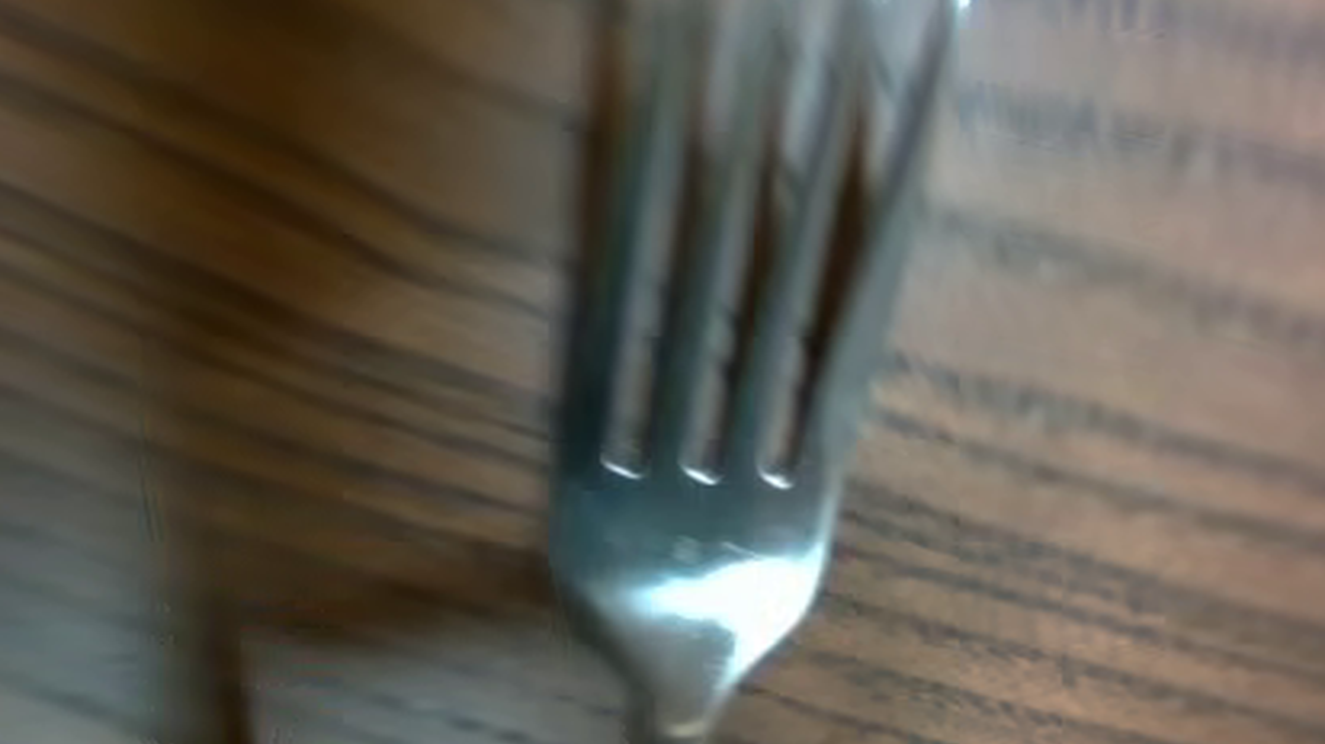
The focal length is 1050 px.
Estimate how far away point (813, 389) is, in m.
0.086
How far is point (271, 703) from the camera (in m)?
0.091
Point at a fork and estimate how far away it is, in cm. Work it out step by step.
Position in the image: (688, 546)
Endpoints: (557, 460), (831, 528)
Size in pixels = √((831 − 557)² + (528 − 460)²) = 282 px
Actual size ≈ 2.5 cm
Depth = focal length × actual size ÷ size in pixels = 1050 × 2.5 ÷ 282 = 9.3 cm
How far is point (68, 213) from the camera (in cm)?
7.5
